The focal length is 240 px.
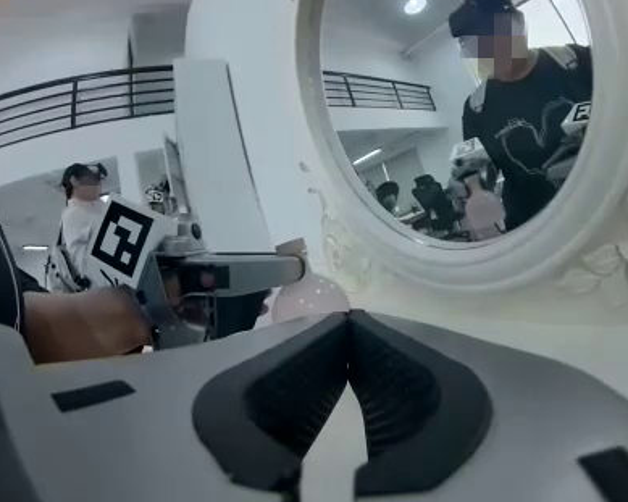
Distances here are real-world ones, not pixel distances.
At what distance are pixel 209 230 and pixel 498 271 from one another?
93.7 cm

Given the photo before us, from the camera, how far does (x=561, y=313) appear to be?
193mm

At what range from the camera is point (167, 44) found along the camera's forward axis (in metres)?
2.795

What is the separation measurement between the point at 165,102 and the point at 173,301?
11.948ft

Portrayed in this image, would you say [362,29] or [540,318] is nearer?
[540,318]

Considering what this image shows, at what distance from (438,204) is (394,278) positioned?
147mm

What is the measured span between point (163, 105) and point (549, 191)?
3798 mm

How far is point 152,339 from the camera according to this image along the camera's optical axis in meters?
0.214

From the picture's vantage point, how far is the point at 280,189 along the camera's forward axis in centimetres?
76.0

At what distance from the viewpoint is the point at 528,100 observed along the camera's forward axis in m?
0.168

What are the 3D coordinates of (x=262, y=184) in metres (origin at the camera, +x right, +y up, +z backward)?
(-0.203, 0.248, -0.913)

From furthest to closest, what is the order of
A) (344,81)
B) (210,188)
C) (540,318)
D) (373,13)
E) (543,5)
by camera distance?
(210,188), (344,81), (373,13), (540,318), (543,5)

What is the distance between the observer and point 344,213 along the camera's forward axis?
17.58 inches

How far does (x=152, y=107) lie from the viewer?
2.600 metres

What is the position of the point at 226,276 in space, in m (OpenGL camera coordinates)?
(-0.074, -0.023, -0.208)

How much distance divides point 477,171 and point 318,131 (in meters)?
0.321

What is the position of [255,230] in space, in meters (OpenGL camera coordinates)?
(-0.242, 0.082, -1.014)

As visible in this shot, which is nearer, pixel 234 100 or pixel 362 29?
pixel 362 29

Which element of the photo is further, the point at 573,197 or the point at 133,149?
the point at 133,149

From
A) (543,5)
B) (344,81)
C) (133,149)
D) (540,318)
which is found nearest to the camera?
(543,5)

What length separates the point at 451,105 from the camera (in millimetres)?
251

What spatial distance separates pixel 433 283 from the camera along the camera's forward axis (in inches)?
12.70

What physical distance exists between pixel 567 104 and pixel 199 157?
1084mm
